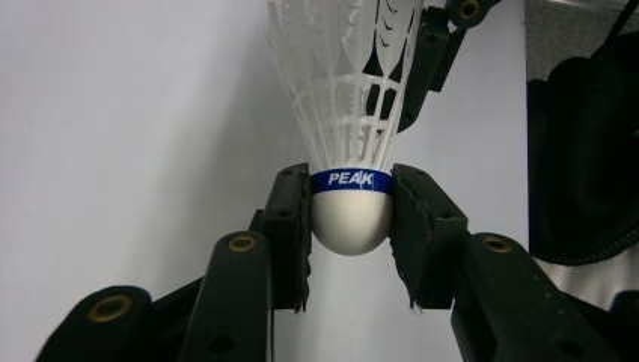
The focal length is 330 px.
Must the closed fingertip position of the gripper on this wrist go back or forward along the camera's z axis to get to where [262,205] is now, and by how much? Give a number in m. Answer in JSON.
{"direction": "forward", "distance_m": 0.085}

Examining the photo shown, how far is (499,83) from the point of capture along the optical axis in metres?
0.23

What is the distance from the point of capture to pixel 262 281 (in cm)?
6.1

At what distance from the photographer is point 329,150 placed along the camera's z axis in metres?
0.09

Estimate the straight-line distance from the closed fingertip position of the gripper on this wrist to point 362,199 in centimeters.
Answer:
2.3

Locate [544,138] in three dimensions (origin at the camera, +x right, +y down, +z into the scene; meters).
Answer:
(0.171, -0.033, 0.247)

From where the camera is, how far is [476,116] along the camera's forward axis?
221mm

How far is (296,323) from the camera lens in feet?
0.59

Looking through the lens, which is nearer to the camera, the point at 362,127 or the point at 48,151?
the point at 362,127

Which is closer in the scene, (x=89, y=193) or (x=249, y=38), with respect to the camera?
(x=89, y=193)

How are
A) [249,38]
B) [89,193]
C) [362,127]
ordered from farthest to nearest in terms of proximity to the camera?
1. [249,38]
2. [89,193]
3. [362,127]

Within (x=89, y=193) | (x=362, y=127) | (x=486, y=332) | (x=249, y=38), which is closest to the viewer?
(x=486, y=332)

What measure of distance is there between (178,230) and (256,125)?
81mm

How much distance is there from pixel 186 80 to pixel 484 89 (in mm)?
207

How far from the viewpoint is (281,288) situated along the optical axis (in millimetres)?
81

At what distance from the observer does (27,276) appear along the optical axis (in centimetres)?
18.3

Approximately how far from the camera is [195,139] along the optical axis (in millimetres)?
210

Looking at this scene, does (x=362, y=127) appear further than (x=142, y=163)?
No

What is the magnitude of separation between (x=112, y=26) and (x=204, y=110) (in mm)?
101

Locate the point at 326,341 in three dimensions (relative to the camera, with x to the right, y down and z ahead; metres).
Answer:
(0.004, 0.087, 0.176)

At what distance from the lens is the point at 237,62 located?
22.9 centimetres

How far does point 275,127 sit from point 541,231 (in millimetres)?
193

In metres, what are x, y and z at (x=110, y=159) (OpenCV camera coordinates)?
(-0.132, -0.014, 0.205)

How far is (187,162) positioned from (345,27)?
0.15m

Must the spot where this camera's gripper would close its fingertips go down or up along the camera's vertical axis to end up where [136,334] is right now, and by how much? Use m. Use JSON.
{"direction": "down", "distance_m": 0.017}

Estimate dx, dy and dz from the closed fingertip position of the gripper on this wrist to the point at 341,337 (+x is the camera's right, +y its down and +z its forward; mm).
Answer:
(2, 77, 64)
